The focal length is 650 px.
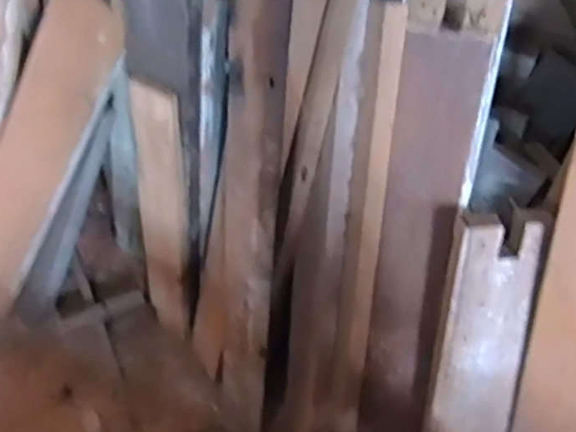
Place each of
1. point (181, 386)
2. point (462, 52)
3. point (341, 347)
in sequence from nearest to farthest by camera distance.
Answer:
point (462, 52) < point (341, 347) < point (181, 386)

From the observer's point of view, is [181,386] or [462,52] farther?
[181,386]

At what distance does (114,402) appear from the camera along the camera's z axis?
140.6 centimetres

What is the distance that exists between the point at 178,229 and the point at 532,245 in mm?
613

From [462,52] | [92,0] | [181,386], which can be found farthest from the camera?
[181,386]

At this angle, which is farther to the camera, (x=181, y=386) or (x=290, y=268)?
(x=181, y=386)

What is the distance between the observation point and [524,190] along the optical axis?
99.4 centimetres

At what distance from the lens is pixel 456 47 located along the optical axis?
2.935ft

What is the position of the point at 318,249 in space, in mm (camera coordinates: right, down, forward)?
(51, 55, 1075)

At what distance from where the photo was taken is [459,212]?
3.198ft

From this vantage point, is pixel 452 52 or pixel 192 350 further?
pixel 192 350

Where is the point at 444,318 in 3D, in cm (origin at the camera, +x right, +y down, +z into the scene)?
(24.8, 16.2, 103.1)

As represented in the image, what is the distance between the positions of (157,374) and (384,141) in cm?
75.3

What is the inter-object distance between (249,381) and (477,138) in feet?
2.095

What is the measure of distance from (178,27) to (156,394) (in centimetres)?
81.1

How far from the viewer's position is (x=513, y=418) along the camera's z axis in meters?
1.102

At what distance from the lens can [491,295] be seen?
3.236ft

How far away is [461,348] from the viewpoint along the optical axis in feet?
3.417

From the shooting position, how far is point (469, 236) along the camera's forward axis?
94.8 cm

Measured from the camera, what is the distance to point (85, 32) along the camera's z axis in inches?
41.29

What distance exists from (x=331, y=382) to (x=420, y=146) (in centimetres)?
47.6

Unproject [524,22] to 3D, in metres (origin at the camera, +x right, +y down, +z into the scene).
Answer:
(0.371, -0.303, 1.017)

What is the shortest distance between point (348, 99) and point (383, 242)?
0.248 metres
